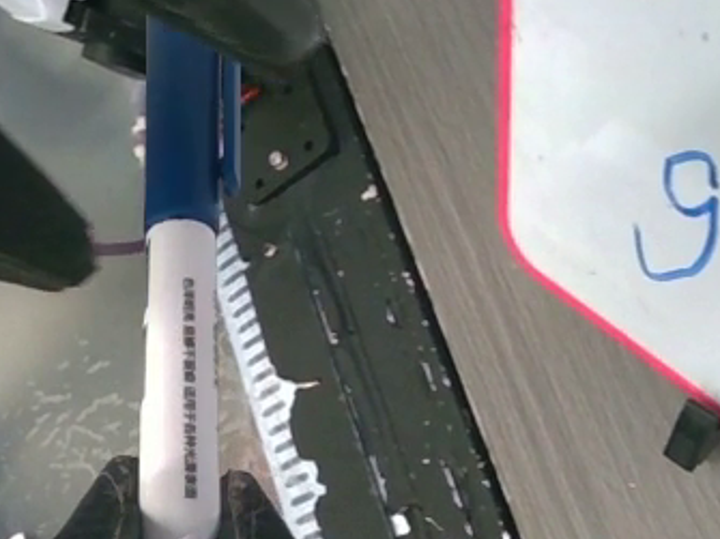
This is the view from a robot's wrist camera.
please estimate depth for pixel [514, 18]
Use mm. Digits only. 364
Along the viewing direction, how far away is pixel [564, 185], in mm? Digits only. 392
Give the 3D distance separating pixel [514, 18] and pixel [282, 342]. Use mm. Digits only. 247
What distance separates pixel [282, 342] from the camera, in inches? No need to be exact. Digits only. 21
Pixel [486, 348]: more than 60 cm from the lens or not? no
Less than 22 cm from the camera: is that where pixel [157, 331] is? yes
